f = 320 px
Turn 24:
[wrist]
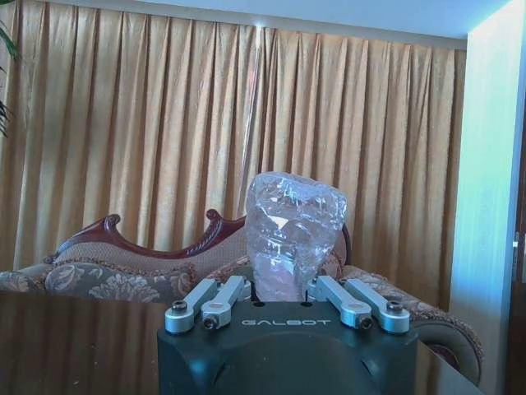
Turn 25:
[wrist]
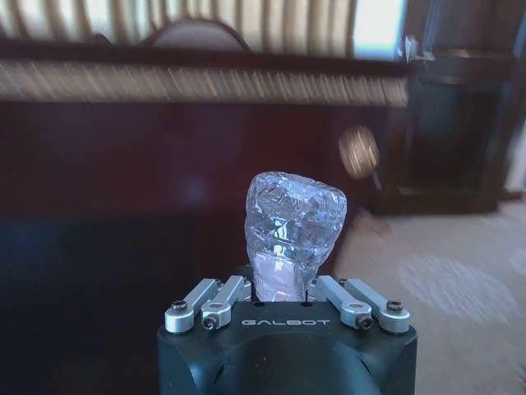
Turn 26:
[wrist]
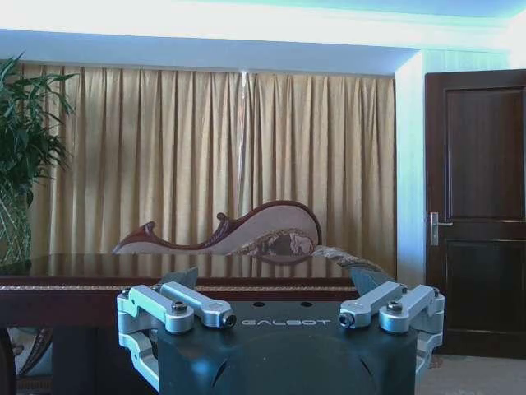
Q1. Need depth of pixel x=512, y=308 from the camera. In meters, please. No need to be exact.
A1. 2.2

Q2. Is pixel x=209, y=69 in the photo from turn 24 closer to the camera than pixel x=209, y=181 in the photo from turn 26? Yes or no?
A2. yes

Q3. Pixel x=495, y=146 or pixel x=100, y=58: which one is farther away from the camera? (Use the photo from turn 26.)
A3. pixel x=100, y=58

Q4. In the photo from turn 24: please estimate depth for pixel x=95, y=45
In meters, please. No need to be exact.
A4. 2.3

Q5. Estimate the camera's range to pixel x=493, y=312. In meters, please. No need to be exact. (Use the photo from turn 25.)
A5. 1.2

